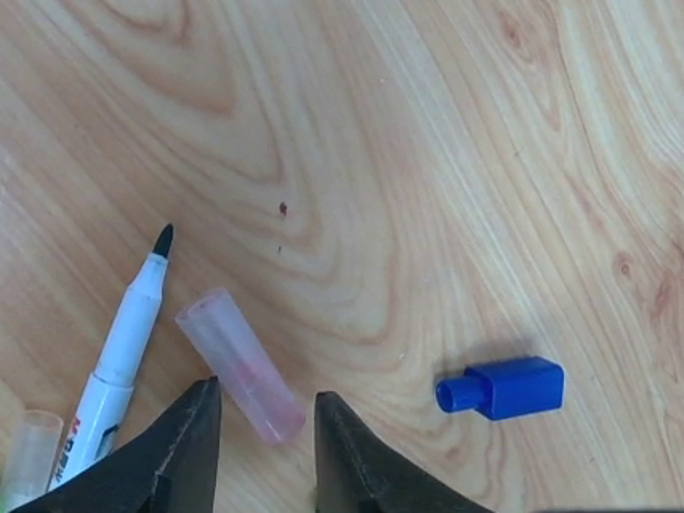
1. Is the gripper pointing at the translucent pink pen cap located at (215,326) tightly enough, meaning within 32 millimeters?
yes
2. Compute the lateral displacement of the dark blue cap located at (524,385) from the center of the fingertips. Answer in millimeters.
It's 68 millimeters to the right.
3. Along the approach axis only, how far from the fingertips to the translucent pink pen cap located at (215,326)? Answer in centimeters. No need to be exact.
The translucent pink pen cap located at (215,326): 1 centimeter.
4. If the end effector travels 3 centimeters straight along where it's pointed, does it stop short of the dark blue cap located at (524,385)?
no
